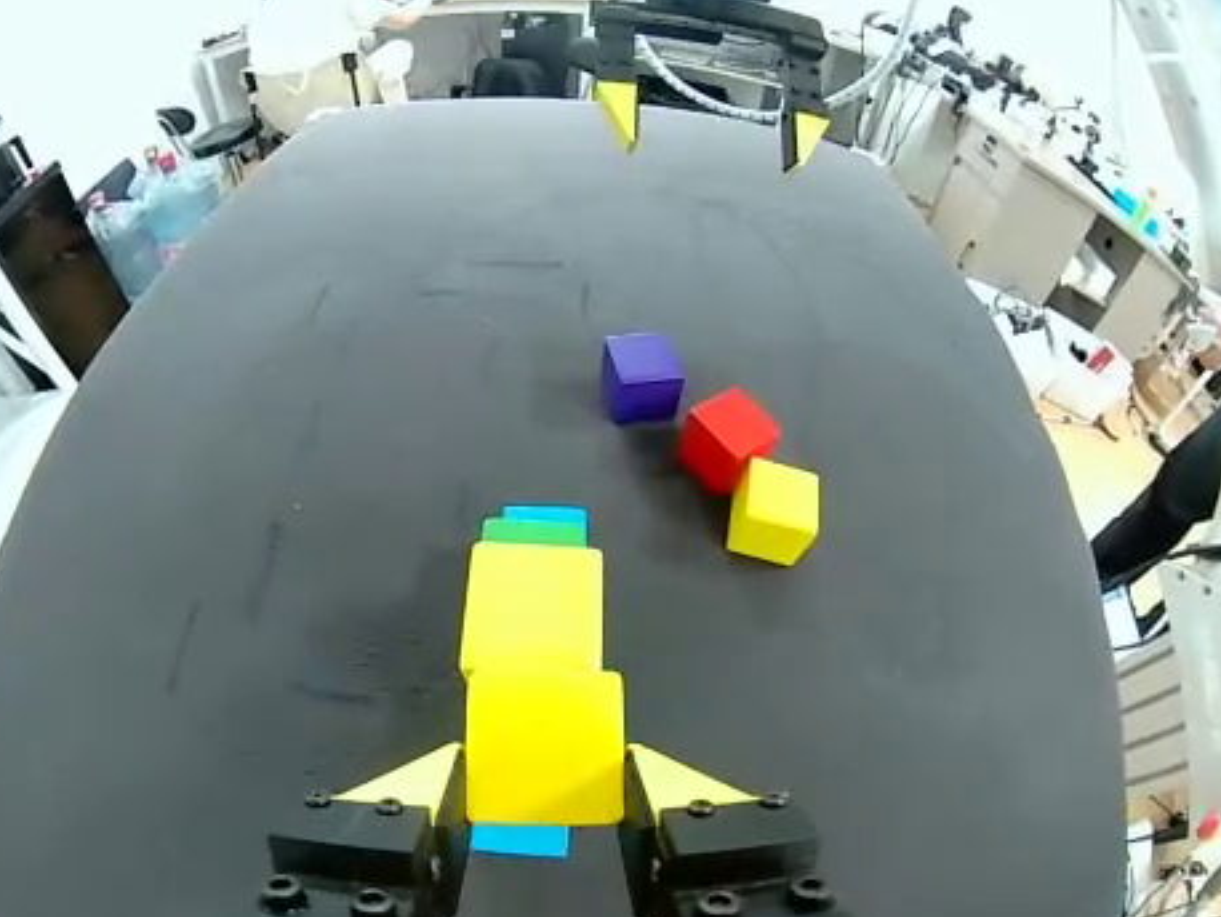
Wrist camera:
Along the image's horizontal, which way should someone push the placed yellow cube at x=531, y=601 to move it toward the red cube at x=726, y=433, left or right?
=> right
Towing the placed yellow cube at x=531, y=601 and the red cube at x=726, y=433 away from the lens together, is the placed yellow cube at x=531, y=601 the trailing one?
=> yes
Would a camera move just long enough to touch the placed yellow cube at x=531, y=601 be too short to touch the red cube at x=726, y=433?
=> yes
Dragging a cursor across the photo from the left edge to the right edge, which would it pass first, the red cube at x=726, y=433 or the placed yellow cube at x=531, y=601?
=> the placed yellow cube
